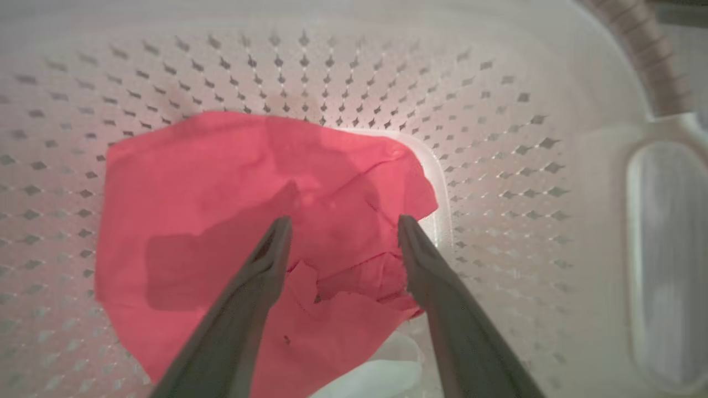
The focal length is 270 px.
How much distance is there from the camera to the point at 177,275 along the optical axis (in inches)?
7.13

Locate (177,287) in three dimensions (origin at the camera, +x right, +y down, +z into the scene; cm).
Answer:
(-11.8, 6.5, 18.1)

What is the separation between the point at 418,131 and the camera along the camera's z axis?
0.195 meters

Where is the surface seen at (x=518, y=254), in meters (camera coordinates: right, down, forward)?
(0.098, 0.037, 0.159)

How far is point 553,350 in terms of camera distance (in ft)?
0.447

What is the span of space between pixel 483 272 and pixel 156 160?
0.235 meters

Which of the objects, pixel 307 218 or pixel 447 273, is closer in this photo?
pixel 447 273

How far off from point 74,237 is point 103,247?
0.067 feet

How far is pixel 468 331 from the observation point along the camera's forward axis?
0.215 feet

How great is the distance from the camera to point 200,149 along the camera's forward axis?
7.13 inches

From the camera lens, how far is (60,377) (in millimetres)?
143

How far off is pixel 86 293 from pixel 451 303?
0.231 m

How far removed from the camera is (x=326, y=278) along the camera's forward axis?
19.5 centimetres

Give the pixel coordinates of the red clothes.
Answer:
(221,194)

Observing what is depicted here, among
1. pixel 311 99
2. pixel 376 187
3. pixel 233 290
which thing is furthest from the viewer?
pixel 376 187

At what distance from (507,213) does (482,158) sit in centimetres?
3.7

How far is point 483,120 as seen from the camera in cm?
15.1

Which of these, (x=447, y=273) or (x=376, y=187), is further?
(x=376, y=187)
